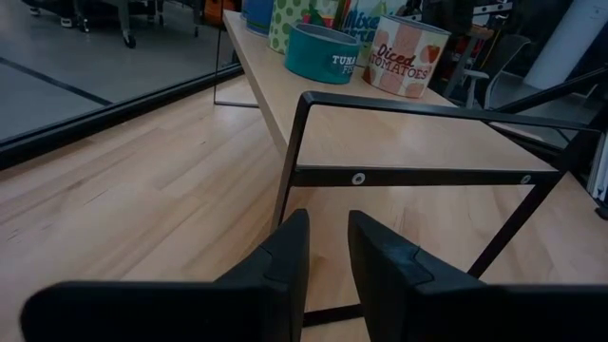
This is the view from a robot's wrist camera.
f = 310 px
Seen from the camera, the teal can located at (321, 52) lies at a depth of 24 cm.
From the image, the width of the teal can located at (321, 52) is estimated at 6 cm.
